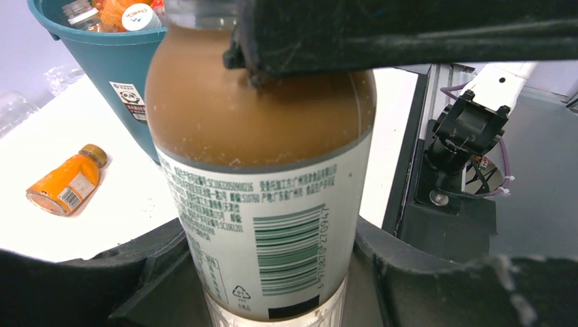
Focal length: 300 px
If the robot turns its camera a little to the left, does the orange bottle near column 61, row 191 move toward the middle of the view? Answer: yes
Of the gripper's right or left sides in the wrist camera view, which one has the orange bottle near column 61, row 191? Answer: left
